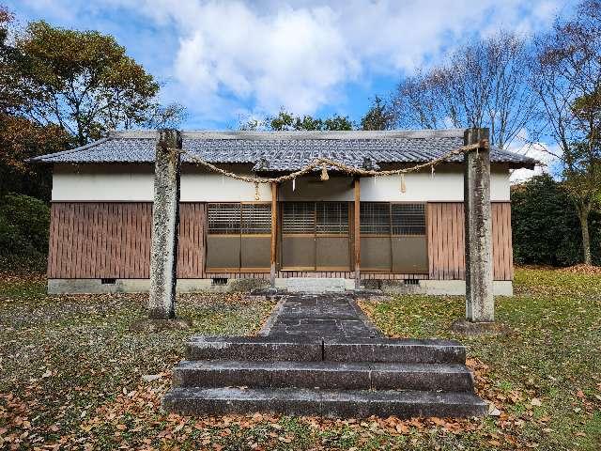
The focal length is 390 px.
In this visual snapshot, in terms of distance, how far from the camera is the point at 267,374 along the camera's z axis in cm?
403

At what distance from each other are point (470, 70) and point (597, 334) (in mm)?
18451

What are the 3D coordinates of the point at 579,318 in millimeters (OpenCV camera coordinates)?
(4992, 1669, 6934)

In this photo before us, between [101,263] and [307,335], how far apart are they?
765 centimetres

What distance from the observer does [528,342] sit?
214 inches

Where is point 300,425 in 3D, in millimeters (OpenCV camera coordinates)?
(-4, 1787, 3475)

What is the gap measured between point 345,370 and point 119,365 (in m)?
2.75

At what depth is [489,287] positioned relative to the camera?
19.0ft

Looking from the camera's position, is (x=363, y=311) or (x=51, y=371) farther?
(x=363, y=311)

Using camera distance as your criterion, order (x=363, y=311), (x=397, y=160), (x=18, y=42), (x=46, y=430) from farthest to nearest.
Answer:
(x=18, y=42) → (x=397, y=160) → (x=363, y=311) → (x=46, y=430)

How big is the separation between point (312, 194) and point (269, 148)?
2.71 meters

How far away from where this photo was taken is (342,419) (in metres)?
3.60

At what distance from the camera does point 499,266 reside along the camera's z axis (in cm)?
1003

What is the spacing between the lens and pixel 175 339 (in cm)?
557

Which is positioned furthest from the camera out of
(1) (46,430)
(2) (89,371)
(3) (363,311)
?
(3) (363,311)

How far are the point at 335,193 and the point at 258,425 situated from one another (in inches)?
295

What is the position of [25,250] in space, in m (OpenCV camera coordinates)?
(-11.49, 1.04, 16.23)

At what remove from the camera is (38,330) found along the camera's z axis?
632 cm

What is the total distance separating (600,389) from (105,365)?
5.52 m

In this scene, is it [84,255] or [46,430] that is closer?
[46,430]

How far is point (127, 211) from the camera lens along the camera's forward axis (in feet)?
34.1

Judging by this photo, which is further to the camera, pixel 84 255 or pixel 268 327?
pixel 84 255

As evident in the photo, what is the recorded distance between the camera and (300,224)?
34.4ft
